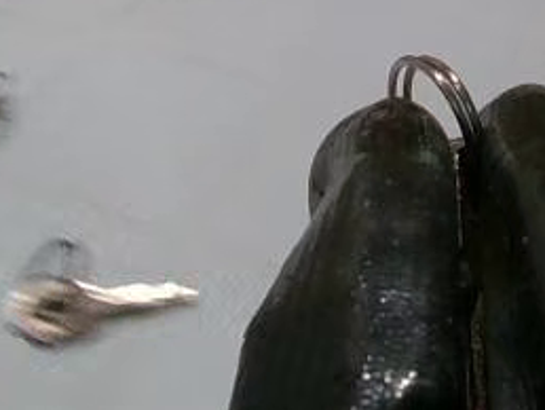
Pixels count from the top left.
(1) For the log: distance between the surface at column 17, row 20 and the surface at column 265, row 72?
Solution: 0.145 meters
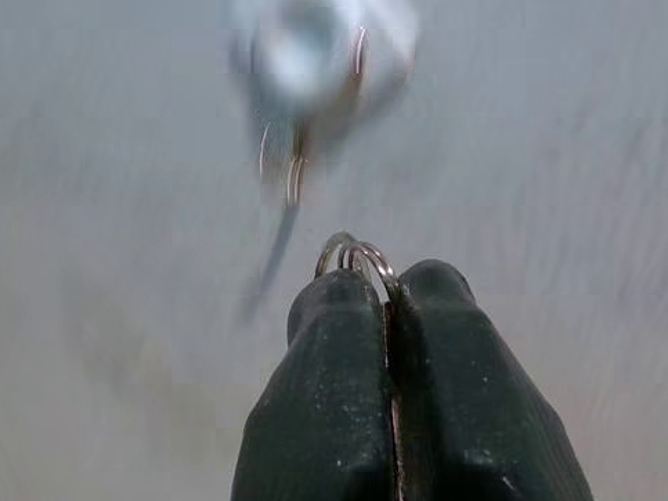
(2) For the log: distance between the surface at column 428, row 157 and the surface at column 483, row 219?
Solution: 0.018 meters
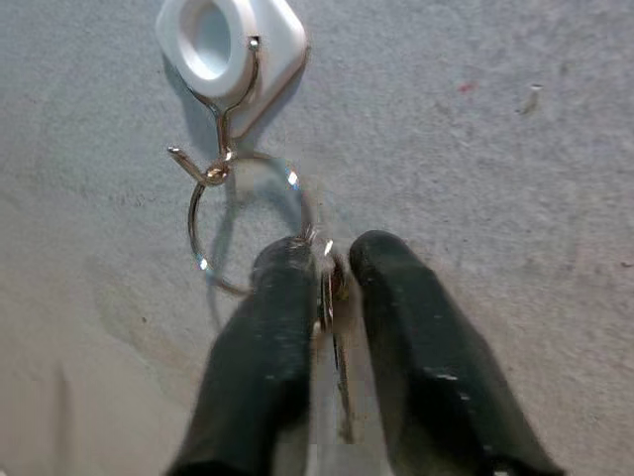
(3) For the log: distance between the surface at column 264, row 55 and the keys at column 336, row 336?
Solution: 0.082 meters
